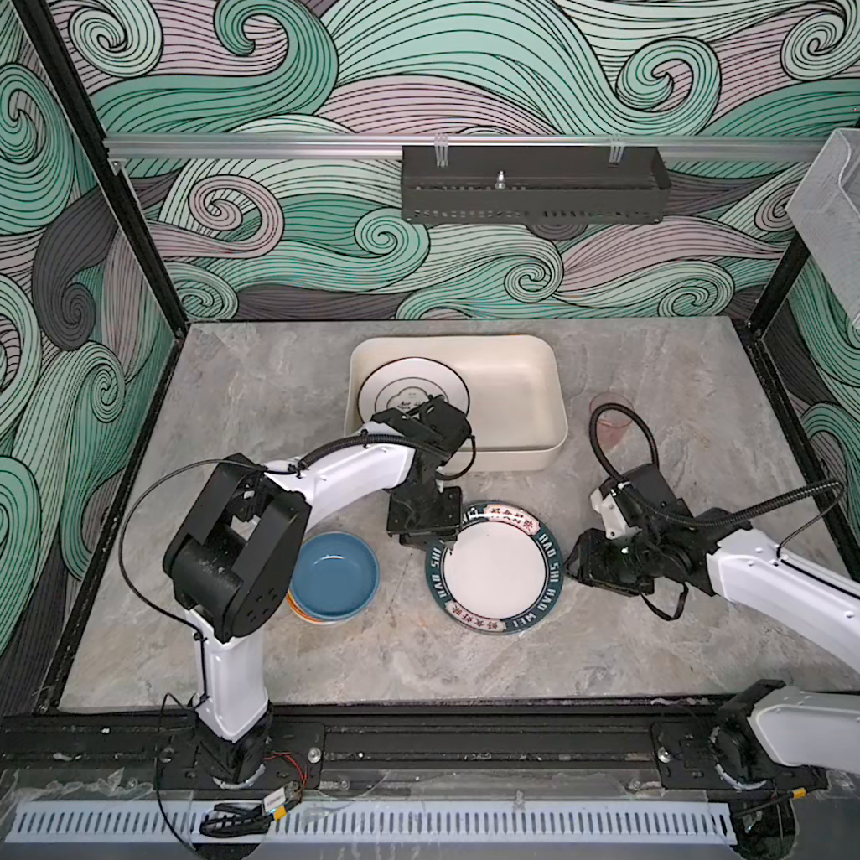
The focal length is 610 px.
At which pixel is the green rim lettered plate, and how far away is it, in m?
(507, 572), 0.893 m
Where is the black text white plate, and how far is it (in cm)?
(400, 383), 112.2 cm
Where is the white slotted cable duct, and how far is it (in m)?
(366, 820), 0.711 m
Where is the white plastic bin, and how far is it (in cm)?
(517, 420), 108.8 cm
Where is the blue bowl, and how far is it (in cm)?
(337, 577), 80.2 cm
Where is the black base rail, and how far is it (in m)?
(45, 745), 0.757 m
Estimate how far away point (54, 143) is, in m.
0.898
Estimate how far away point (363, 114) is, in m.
0.970
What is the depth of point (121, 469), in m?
1.069
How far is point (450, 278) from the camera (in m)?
1.215
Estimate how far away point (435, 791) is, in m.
0.727
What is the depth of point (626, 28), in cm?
86.3
